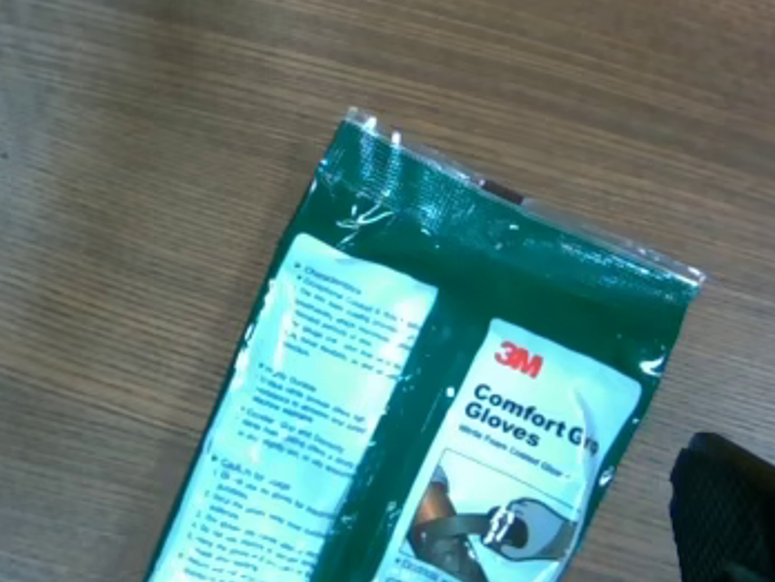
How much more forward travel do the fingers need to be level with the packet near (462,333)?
roughly 130 mm
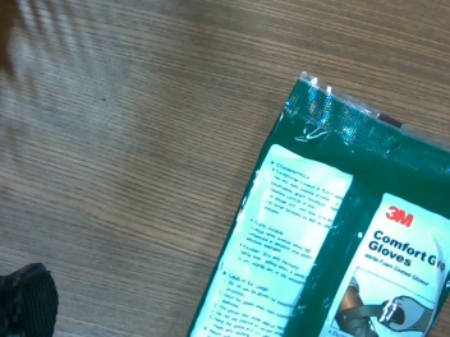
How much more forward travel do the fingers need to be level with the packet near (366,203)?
roughly 130 mm
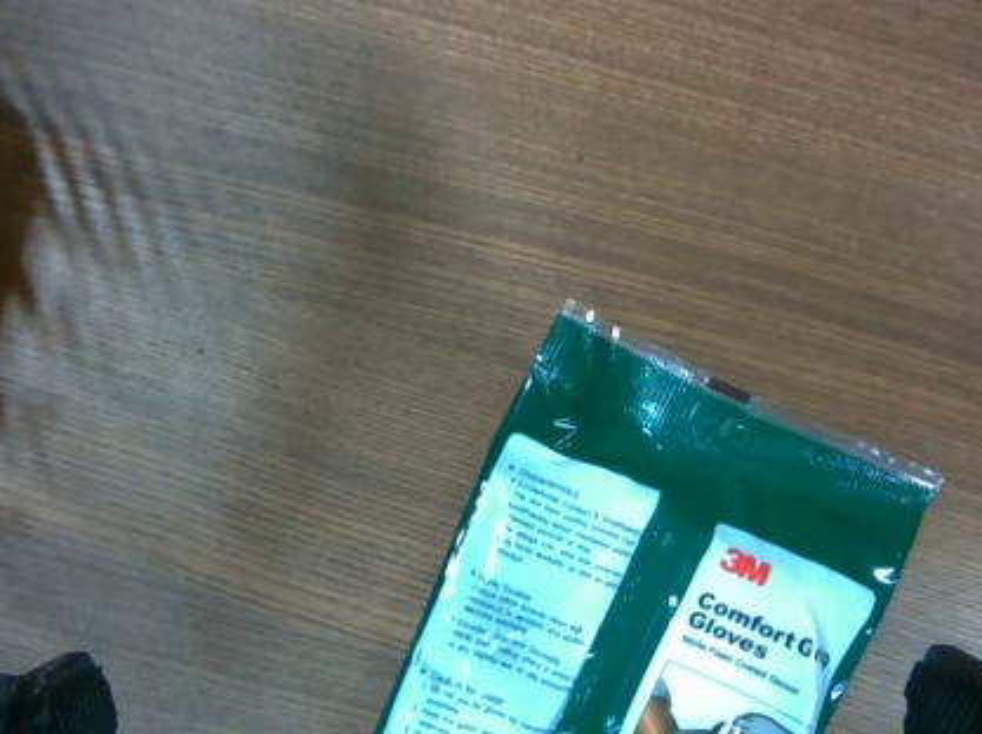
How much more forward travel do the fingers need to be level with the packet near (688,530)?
roughly 132 mm
